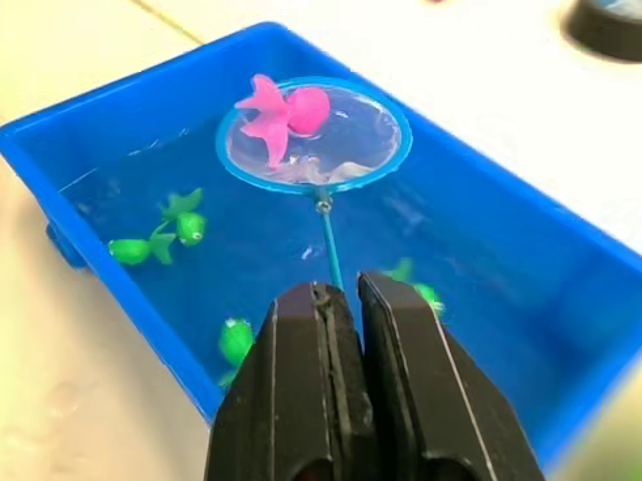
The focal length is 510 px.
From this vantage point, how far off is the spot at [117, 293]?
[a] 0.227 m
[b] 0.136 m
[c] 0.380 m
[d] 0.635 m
a
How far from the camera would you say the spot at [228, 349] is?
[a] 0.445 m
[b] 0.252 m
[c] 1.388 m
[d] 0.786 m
b
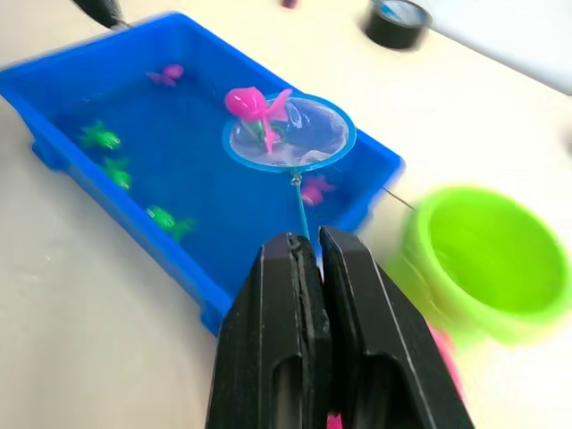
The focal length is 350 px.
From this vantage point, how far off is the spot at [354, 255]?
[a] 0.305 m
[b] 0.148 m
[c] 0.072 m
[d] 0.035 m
c
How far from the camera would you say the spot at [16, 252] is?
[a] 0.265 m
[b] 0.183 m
a
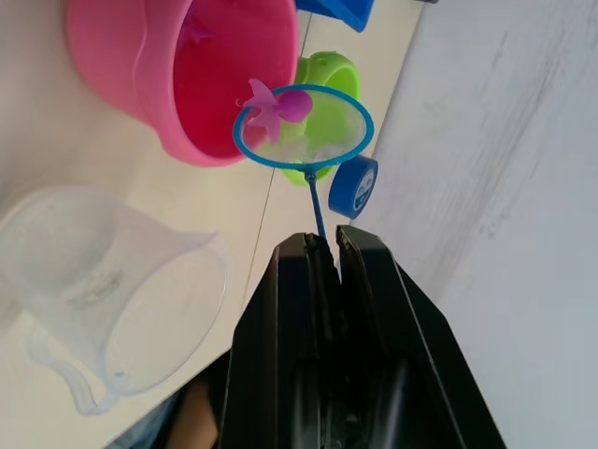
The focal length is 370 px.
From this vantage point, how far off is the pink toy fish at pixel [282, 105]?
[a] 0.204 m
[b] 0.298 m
a
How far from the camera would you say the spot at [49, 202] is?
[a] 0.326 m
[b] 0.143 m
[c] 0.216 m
c
